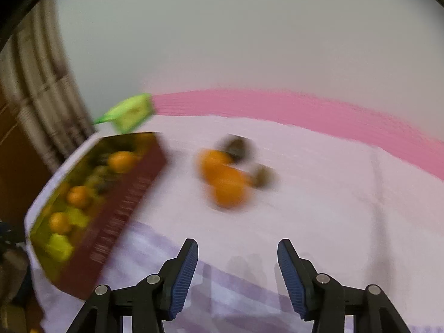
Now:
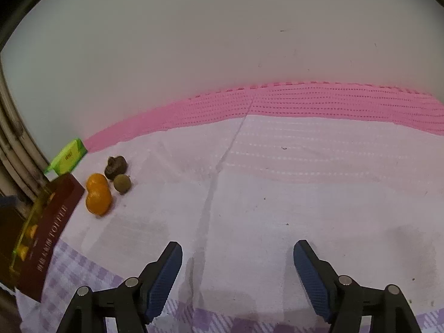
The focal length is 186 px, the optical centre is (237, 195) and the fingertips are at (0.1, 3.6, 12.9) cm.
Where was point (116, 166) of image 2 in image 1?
[246, 150]
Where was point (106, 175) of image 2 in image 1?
[232, 157]
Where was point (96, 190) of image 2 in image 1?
[228, 175]
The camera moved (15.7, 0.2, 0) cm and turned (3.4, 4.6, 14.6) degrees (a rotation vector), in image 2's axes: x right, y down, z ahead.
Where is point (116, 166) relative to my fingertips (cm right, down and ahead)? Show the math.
Match in image 1: (246, 150)
Lens distortion: too large to triangulate
Depth ~ 23.5 cm
Right of the camera ~ -18.4 cm
Down from the camera ~ -4.4 cm
From the fingertips = (right, down, depth) - fingertips = (-18.4, -4.4, 23.5) - (0.1, 3.6, 12.9) = (-18.5, -8.0, 10.6) cm
Between the fingers? no
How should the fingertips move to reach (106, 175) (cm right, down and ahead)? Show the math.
Match in image 1: (232, 157)
Lens distortion: too large to triangulate
Depth ~ 23.2 cm
Right of the camera ~ -20.1 cm
Down from the camera ~ -3.1 cm
From the fingertips = (right, down, depth) - fingertips = (-20.1, -3.1, 23.2) - (0.1, 3.6, 12.9) = (-20.2, -6.7, 10.3) cm
Between the fingers? no
